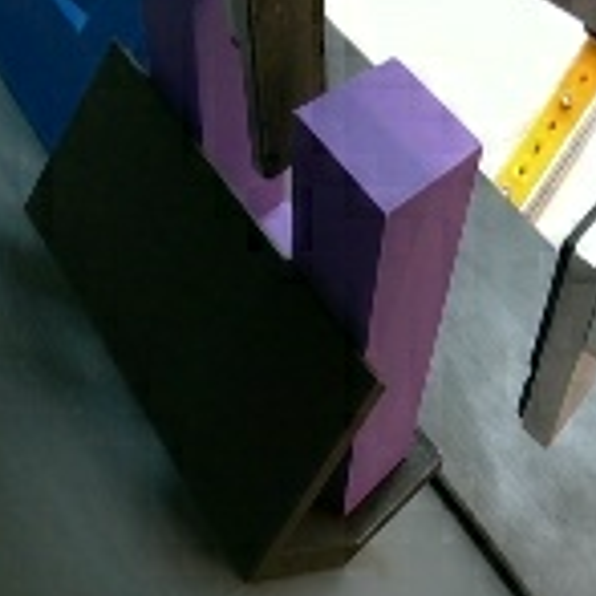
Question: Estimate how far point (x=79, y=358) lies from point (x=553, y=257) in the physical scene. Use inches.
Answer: 15.7

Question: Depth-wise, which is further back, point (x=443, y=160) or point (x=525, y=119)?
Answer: point (x=525, y=119)

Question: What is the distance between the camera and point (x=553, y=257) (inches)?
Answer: 18.7

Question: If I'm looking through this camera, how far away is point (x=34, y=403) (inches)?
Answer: 5.5

